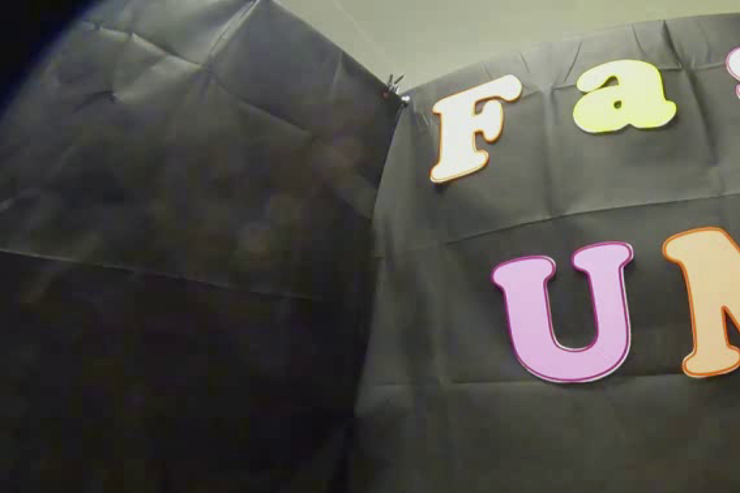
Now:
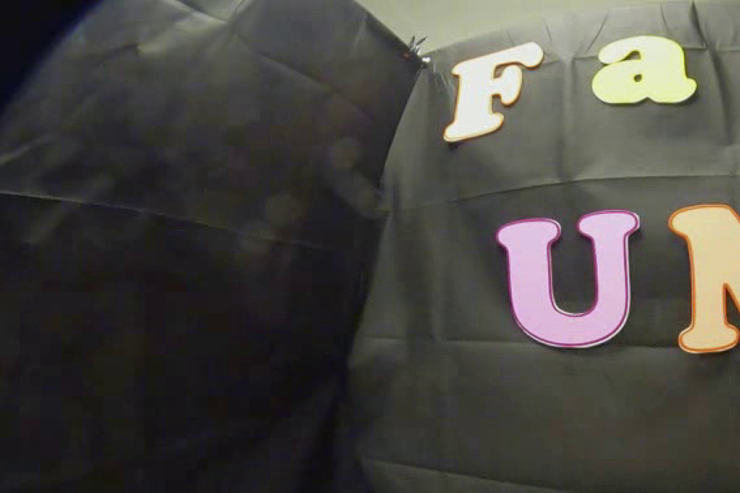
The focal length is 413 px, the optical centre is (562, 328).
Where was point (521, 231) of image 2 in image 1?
[516, 270]
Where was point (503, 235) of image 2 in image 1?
[498, 275]
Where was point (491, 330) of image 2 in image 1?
[494, 371]
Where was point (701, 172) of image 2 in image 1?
[689, 196]
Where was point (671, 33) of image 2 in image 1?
[646, 55]
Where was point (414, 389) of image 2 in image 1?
[423, 431]
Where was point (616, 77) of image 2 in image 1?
[596, 105]
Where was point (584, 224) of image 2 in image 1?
[578, 259]
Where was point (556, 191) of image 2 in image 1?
[547, 226]
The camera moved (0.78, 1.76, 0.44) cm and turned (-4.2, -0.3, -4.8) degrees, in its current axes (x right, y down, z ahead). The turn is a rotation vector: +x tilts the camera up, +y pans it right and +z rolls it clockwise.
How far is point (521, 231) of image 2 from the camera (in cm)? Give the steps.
Same point in image 1: (516, 270)
Lens distortion: too large to triangulate
Depth by eye ~ 82.1 cm
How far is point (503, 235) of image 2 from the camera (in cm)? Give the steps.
Same point in image 1: (498, 275)
Lens distortion: too large to triangulate
Depth by eye ~ 83.2 cm
